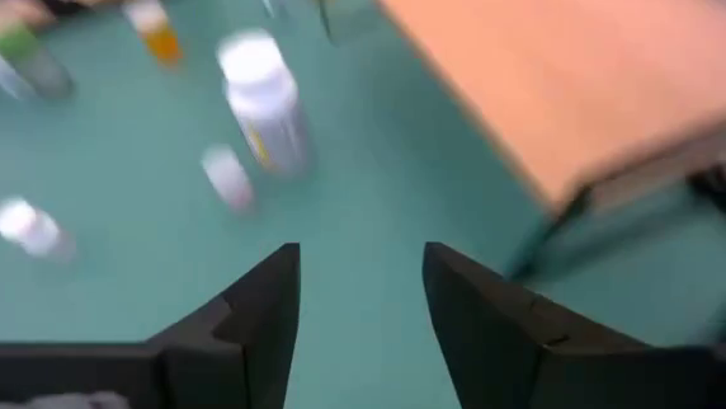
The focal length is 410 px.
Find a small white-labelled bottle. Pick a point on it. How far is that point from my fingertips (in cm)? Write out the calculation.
Where the fingertips would meet: at (361, 257), depth ≈ 10.9 cm
Small white-labelled bottle: at (28, 227), depth ≈ 36.7 cm
Forward = object depth - fingertip depth = 36.7 - 10.9 = 25.8 cm
Right of the fingertips ≈ -27.5 cm
Down from the fingertips ≈ 1.8 cm
Total distance = √(forward² + right² + down²) = √(25.8² + (-27.5)² + 1.8²) = 37.8 cm
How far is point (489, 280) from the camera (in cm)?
8.1
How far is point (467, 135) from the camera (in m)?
0.429
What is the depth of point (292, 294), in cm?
8.8
